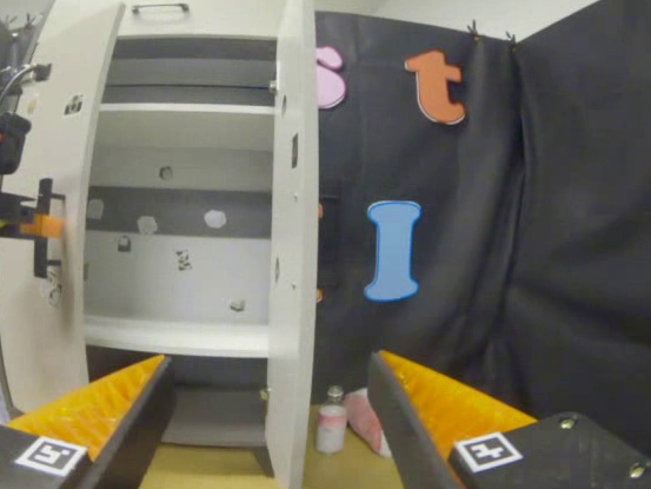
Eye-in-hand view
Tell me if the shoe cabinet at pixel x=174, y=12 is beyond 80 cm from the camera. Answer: no
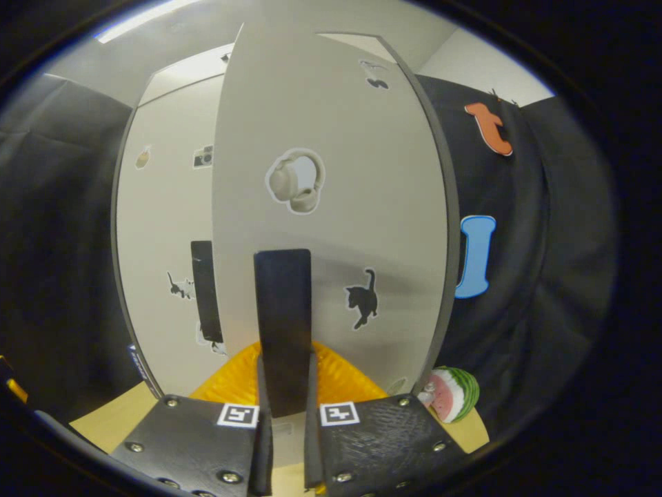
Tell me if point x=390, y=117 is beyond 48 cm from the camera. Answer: no
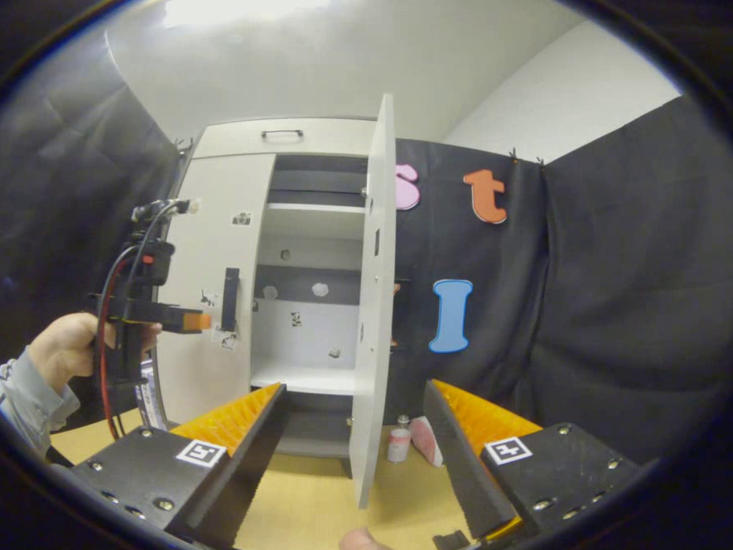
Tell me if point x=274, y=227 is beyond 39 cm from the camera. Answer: yes
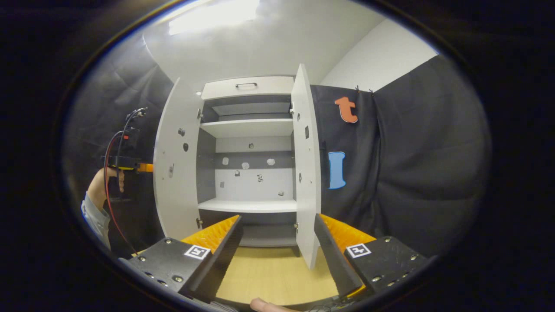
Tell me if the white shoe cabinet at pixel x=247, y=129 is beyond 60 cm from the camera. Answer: yes
